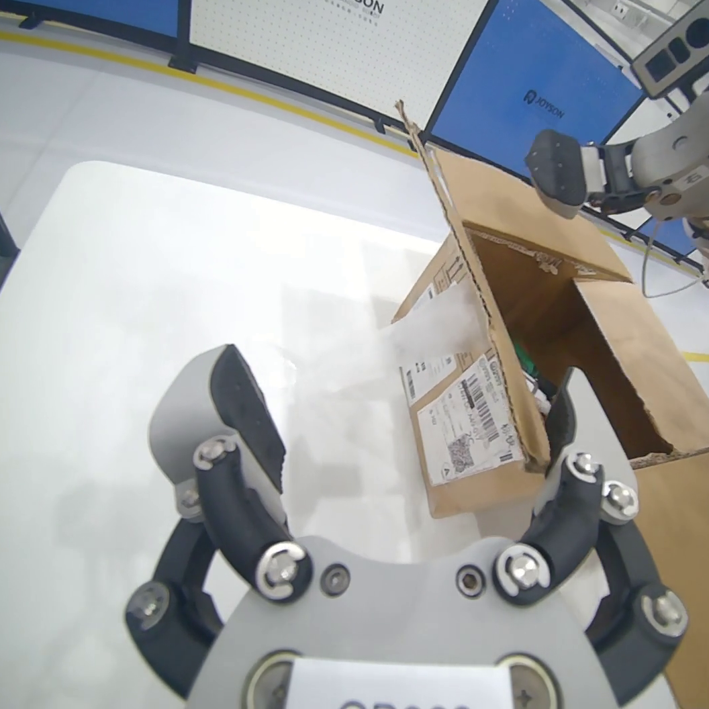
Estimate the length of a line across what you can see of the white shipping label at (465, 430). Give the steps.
True span ≈ 7.3 cm
Edges: (453, 382), (477, 472)
Apparent span = √((477 - 453)² + (472 - 382)²) = 93 px
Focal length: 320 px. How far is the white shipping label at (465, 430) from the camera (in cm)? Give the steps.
Distance from the camera = focal length · true span / apparent span = 320 · 7.3 / 93 = 25.1 cm
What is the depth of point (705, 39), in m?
0.176
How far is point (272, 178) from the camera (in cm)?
147.1
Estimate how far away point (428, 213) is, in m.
1.933
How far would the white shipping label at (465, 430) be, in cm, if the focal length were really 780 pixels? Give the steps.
Distance from the camera = focal length · true span / apparent span = 780 · 7.3 / 93 = 61.2 cm
